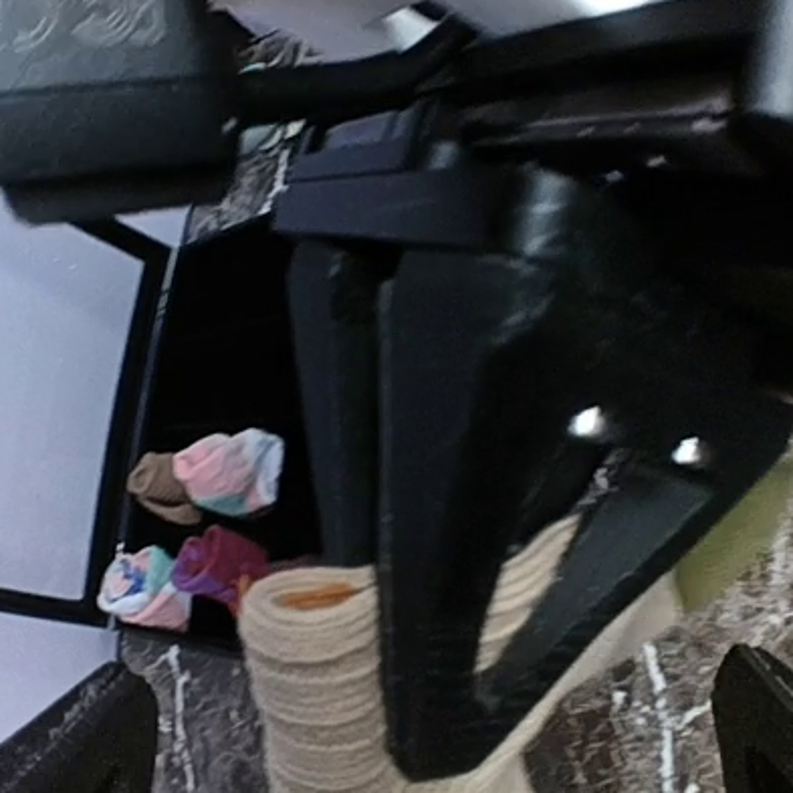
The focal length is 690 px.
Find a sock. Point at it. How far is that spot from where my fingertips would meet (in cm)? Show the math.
Where the fingertips would meet: pixel (437, 704), depth ≈ 9.2 cm
Sock: pixel (229, 475), depth ≈ 45.6 cm
Forward = object depth − fingertip depth = 45.6 − 9.2 = 36.4 cm
Right of the fingertips ≈ -13.4 cm
Down from the fingertips ≈ 4.0 cm
Total distance = √(forward² + right² + down²) = √(36.4² + (-13.4)² + 4.0²) = 39.0 cm
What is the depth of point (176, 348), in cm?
59.8
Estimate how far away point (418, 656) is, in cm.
8.6
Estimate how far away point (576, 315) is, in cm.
6.9
